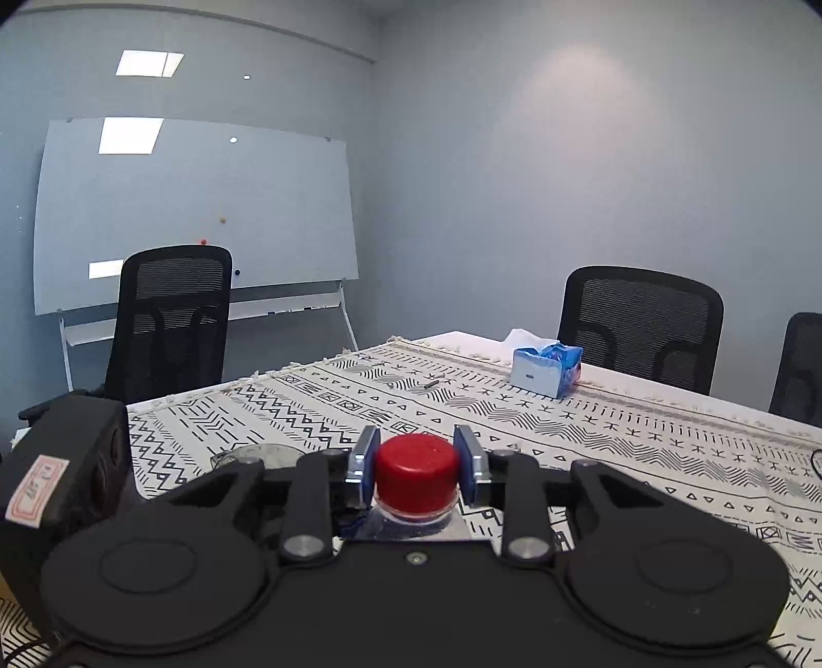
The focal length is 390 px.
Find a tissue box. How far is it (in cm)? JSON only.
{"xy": [549, 372], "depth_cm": 66.7}
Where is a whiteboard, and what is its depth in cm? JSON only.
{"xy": [278, 188], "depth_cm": 183.4}
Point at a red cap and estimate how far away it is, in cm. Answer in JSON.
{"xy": [415, 467], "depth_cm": 11.3}
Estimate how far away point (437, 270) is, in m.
2.076
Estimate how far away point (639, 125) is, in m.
1.265
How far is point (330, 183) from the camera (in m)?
2.055
